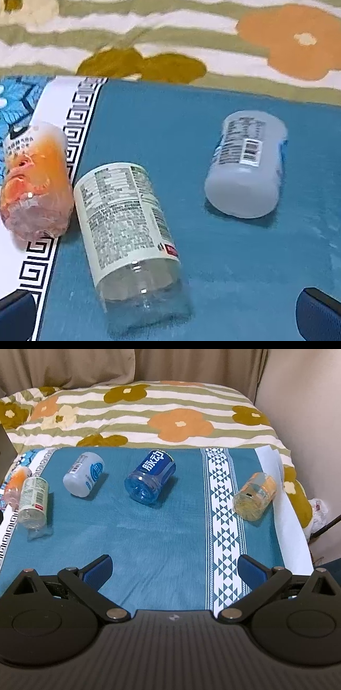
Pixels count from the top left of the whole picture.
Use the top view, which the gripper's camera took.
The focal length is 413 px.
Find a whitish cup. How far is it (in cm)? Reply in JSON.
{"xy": [247, 163], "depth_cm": 30.1}
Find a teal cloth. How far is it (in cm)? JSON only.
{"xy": [229, 313], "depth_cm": 29.7}
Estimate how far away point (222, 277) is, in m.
0.313
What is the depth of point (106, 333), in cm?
28.8
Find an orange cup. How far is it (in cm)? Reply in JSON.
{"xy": [36, 184], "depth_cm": 28.9}
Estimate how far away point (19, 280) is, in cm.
30.8
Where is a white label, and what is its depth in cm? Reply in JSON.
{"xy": [130, 242], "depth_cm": 26.1}
